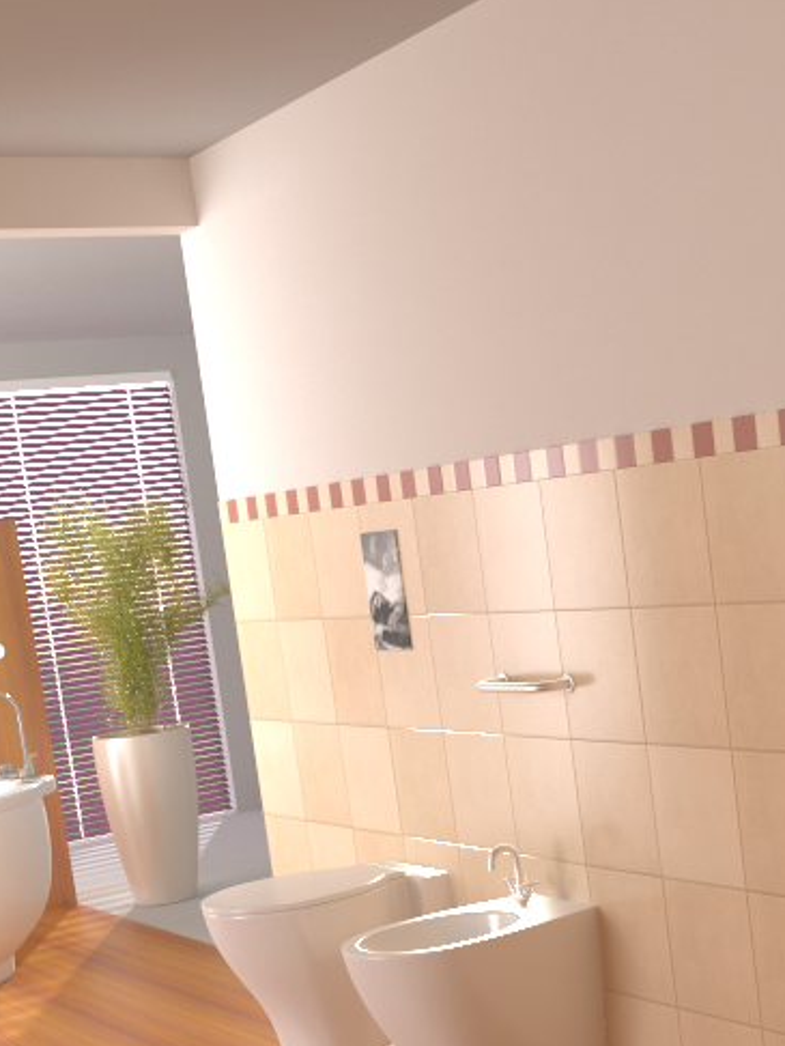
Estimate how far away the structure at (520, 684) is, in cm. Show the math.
Endpoints: (476, 683), (574, 684)
Actual size ≈ 20.5 cm
Size in pixels = √((574 − 476)² + (684 − 683)²) = 98 px
Focal length ≈ 1910 px
Depth = focal length × actual size / size in pixels = 1910 × 20.5 / 98 = 399.5 cm
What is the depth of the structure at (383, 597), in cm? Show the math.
Endpoints: (378, 530), (394, 649)
Actual size ≈ 28.2 cm
Size in pixels = √((394 − 378)² + (649 − 530)²) = 120 px
Depth = focal length × actual size / size in pixels = 1910 × 28.2 / 120 = 448.9 cm
